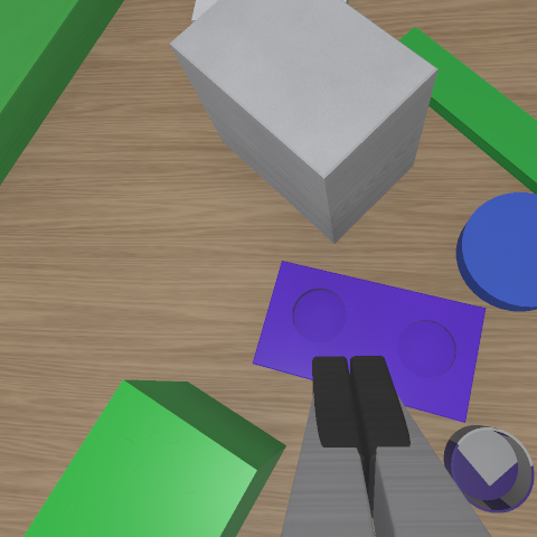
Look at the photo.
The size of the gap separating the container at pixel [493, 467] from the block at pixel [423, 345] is 0.5 cm.
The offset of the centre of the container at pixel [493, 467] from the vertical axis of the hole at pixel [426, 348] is 5.6 cm.
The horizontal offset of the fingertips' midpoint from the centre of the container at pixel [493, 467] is 6.8 cm.
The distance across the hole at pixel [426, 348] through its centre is 2.6 cm.
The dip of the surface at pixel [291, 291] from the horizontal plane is 0°.
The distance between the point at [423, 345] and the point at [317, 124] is 10.7 cm.
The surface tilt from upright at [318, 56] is 90°.
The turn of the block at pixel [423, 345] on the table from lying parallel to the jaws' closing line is 16°.
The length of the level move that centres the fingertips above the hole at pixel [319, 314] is 3.4 cm.
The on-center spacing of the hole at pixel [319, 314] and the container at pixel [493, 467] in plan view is 9.8 cm.
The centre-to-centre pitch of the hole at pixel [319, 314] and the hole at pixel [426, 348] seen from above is 5.0 cm.
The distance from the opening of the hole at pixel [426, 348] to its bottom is 0.3 cm.
